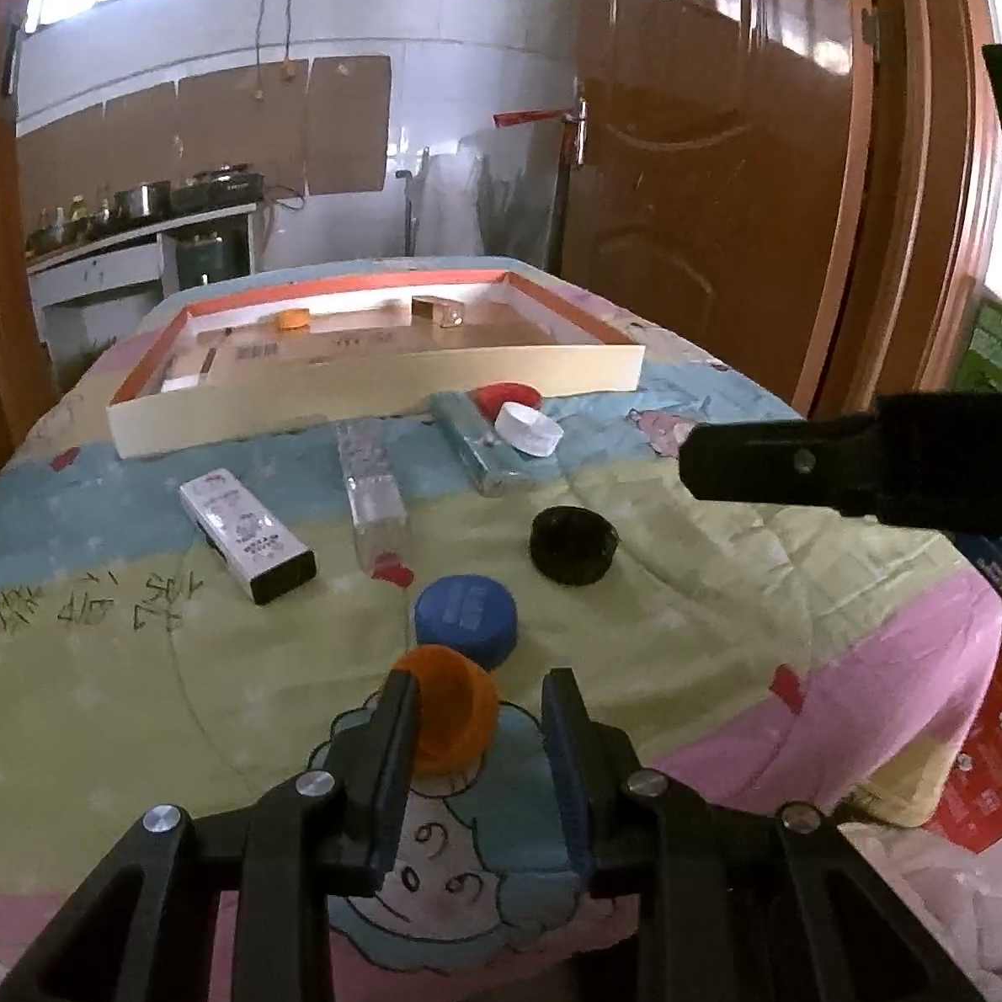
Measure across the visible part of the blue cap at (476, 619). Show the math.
Actual span ≈ 3.0 cm
Edge pixels: (418, 597), (518, 635)
Span in pixels = √((518 − 418)² + (635 − 597)²) = 107 px
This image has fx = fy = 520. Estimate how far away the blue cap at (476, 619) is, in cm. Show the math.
Distance from the camera = focal length × actual span / span in pixels = 520 × 3.0 / 107 = 14.6 cm
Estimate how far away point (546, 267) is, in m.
1.293
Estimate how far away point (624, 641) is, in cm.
15.3
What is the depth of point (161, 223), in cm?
116.9
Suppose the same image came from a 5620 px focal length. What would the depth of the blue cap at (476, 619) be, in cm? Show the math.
Distance from the camera = focal length × actual span / span in pixels = 5620 × 3.0 / 107 = 157.6 cm
